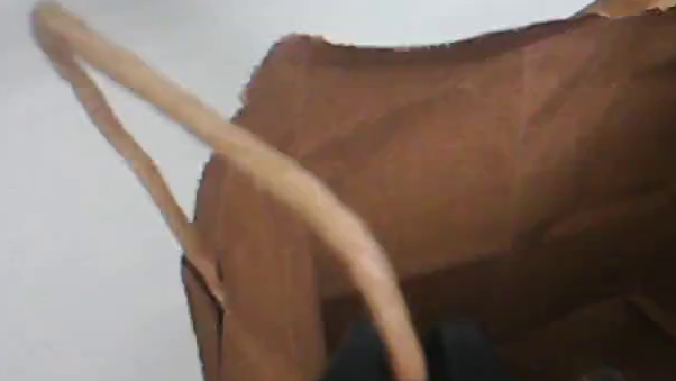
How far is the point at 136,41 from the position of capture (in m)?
0.61

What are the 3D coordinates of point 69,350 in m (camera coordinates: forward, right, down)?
(0.486, -0.123, 0.073)

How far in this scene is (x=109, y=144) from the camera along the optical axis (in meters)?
0.56

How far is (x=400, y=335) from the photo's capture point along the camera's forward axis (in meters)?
0.11

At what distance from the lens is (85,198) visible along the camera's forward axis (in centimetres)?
54.0

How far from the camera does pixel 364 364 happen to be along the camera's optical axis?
102 mm

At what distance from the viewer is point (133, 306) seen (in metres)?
0.50

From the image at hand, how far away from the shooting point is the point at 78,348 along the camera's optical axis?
19.11 inches

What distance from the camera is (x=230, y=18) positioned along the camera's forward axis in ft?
2.04

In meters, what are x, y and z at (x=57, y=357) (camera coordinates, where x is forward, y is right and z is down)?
(0.483, -0.127, 0.076)

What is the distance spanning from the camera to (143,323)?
1.615 feet

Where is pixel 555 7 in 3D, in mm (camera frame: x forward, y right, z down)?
(615, 133, -112)
